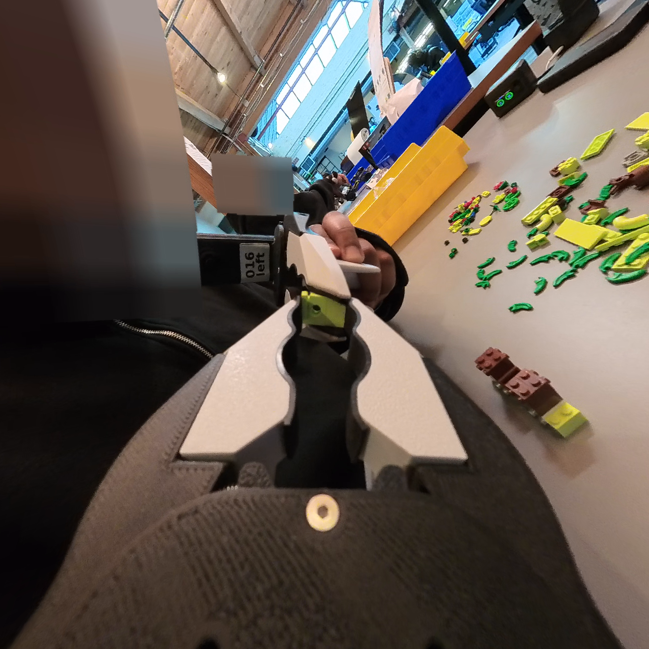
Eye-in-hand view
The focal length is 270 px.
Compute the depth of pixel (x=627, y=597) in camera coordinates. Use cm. 10.9 cm.
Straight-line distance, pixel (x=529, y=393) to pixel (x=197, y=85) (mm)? Looks like 5617 mm.
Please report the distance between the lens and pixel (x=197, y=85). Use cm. 401.3 cm or so.
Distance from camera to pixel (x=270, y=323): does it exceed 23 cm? no
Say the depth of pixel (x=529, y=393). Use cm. Estimated at 15.7 cm.
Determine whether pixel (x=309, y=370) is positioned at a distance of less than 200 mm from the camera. no
